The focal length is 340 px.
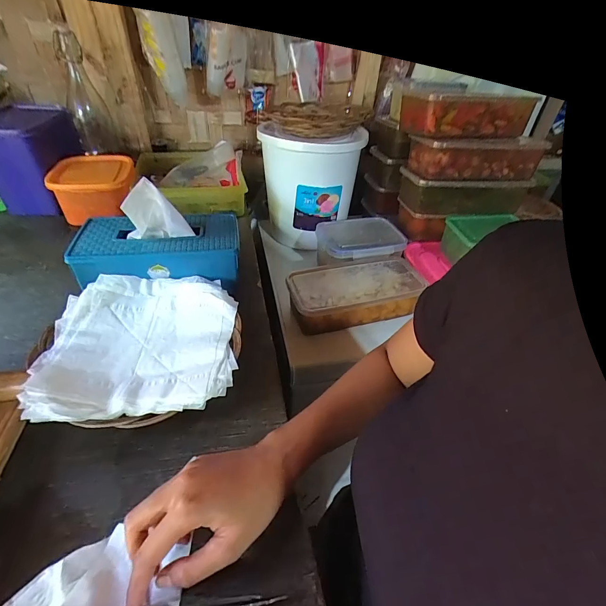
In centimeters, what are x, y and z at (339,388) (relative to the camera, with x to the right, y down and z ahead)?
(4.1, 9.6, 38.0)

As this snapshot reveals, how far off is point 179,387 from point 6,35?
0.880 meters

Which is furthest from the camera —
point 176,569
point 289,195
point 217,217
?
point 289,195

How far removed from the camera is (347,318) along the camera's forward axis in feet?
1.981

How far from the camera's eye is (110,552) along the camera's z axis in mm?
281

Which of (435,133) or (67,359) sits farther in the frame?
(435,133)

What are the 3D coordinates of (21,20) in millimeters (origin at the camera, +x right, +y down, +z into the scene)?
(-578, -579, 695)

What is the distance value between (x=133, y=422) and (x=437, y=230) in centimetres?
67.1

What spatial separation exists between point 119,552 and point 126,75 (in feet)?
2.917

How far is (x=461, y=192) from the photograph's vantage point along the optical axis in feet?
2.188

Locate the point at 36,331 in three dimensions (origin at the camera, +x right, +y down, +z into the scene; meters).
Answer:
(-0.370, 0.039, 0.469)

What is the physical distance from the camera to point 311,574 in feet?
0.917

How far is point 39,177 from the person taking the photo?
635 millimetres

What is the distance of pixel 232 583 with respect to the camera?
0.274 metres

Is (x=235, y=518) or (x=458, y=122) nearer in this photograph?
(x=235, y=518)

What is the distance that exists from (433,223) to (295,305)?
36.7 cm

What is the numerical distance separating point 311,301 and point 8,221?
0.631m

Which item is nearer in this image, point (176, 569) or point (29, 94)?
point (176, 569)

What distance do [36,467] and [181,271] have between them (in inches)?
11.21

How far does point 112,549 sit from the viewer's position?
0.282 m

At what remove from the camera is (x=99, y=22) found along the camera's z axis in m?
0.678

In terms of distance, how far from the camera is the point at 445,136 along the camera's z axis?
609mm

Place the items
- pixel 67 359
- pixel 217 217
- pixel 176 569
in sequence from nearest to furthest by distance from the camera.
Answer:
pixel 176 569
pixel 67 359
pixel 217 217
